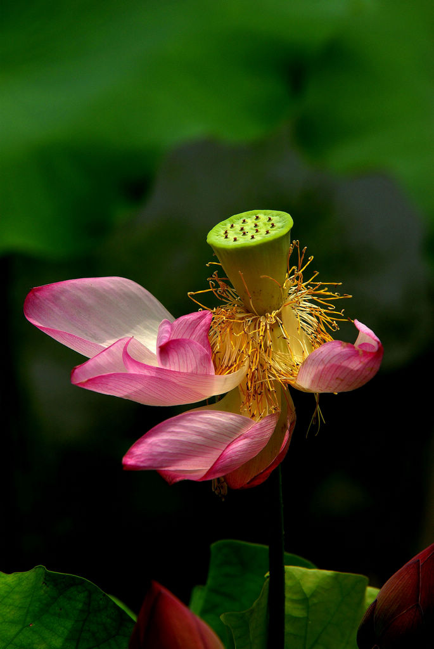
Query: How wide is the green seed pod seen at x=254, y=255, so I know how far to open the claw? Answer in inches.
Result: Probably around 1.3 in.
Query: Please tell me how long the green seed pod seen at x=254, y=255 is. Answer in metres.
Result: Maybe 0.049 m.
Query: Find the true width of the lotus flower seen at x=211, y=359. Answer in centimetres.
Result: I'd estimate 16.3 cm.
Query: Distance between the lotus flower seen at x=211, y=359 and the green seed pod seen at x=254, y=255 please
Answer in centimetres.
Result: That's roughly 5.7 cm.
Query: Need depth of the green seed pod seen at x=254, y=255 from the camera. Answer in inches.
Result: About 17.6 in from the camera.
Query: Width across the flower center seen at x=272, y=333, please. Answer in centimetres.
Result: I'd say 7.8 cm.
